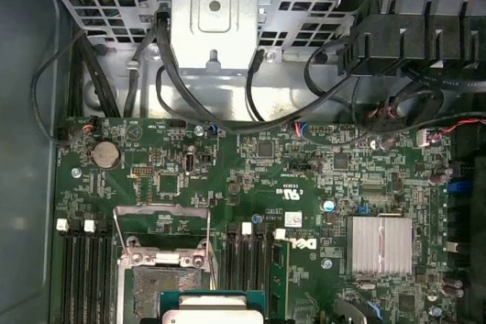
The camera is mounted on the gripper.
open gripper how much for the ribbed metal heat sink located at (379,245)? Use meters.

Looks like 0.047 meters.

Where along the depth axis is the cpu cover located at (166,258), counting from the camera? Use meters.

Estimated at 0.272 meters.

